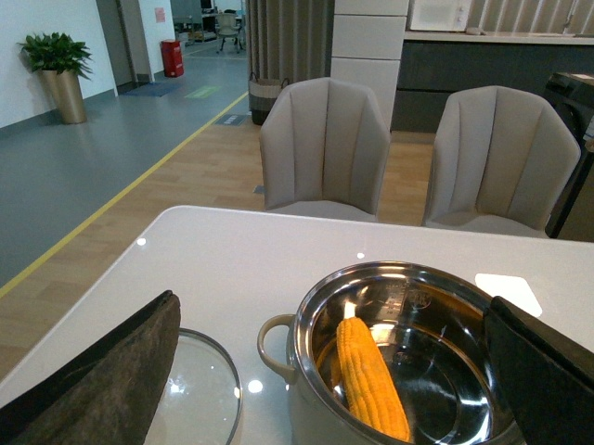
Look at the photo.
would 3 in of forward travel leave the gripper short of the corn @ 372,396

yes

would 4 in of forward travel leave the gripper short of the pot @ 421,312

yes

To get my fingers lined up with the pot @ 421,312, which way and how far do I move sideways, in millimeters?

right 143 mm

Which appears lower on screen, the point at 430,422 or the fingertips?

the point at 430,422

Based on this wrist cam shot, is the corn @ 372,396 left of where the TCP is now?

no

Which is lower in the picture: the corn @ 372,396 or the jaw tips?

the corn @ 372,396

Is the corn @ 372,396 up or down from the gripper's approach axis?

down

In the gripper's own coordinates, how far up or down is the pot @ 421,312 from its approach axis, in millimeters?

down 243 mm

